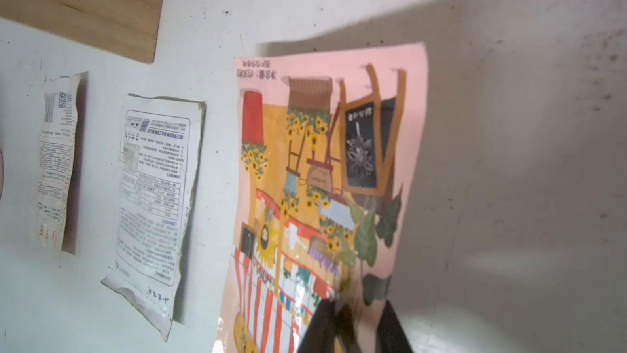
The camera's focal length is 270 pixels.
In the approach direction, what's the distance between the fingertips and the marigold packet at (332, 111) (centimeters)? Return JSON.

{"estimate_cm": 3.6}

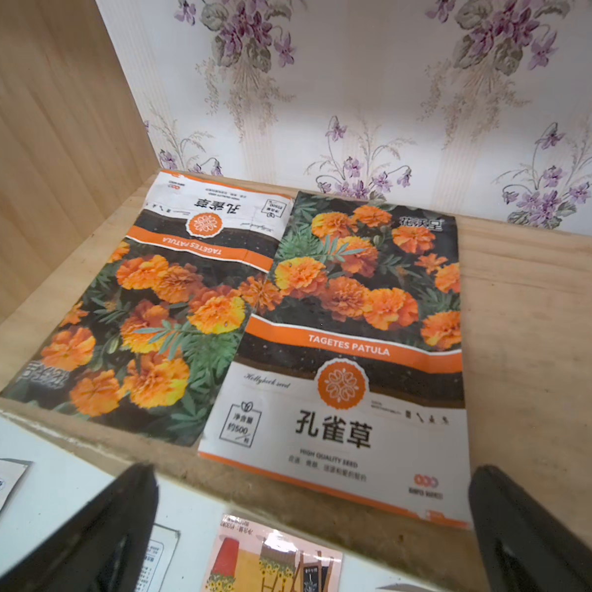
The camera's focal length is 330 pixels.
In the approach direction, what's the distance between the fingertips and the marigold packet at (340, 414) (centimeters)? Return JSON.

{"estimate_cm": 4.8}

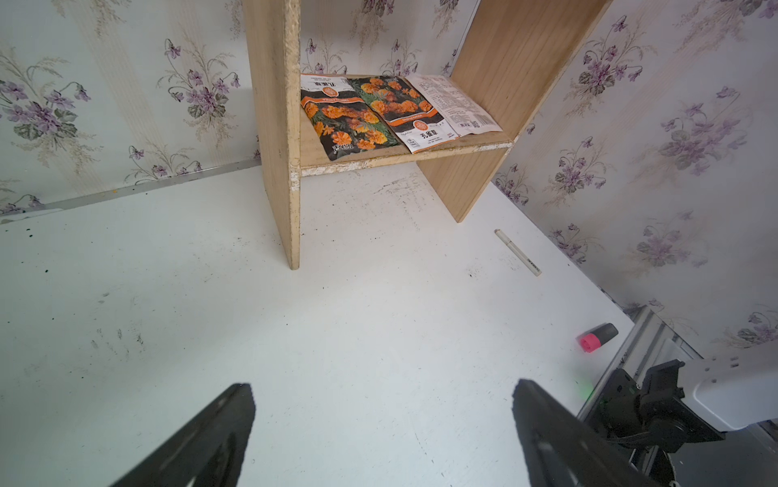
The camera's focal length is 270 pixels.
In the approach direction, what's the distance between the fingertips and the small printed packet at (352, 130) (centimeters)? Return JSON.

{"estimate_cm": 32.5}

